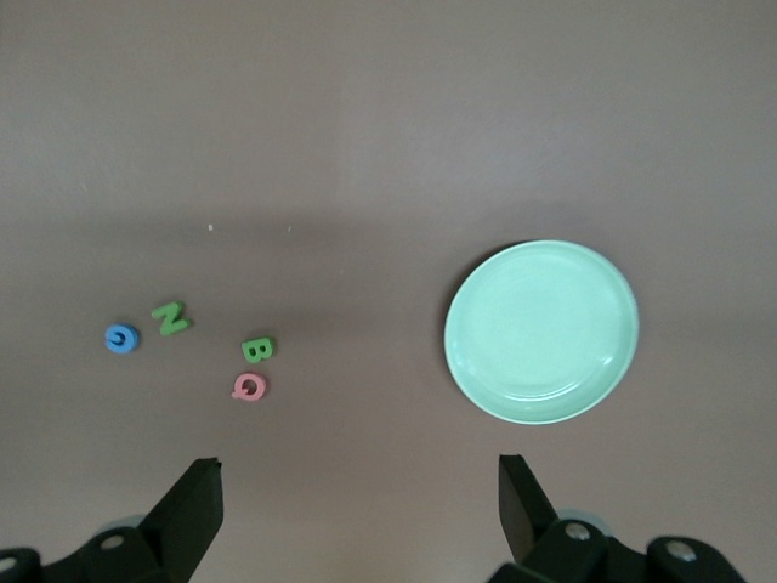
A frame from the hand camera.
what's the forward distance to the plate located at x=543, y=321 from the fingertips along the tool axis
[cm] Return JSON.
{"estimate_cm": 33.4}
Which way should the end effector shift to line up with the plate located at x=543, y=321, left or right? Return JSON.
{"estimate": "right"}
